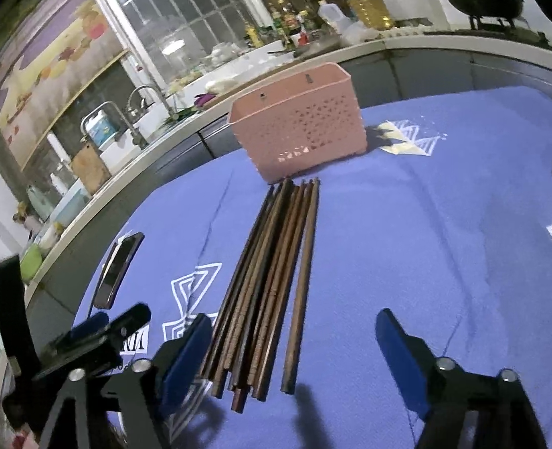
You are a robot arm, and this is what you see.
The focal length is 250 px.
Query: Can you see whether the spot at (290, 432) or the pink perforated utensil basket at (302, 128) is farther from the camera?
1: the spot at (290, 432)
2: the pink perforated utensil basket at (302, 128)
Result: 2
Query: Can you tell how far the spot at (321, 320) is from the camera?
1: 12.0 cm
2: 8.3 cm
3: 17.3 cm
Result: 3
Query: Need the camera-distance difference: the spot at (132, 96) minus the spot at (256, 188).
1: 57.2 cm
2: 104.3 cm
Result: 1
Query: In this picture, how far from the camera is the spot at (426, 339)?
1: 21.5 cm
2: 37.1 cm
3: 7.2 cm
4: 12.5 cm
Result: 4
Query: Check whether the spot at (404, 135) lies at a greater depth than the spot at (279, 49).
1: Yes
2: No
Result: 2
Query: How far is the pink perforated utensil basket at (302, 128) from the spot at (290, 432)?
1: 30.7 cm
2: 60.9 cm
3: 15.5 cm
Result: 1
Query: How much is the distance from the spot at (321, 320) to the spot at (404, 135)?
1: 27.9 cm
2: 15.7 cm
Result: 1
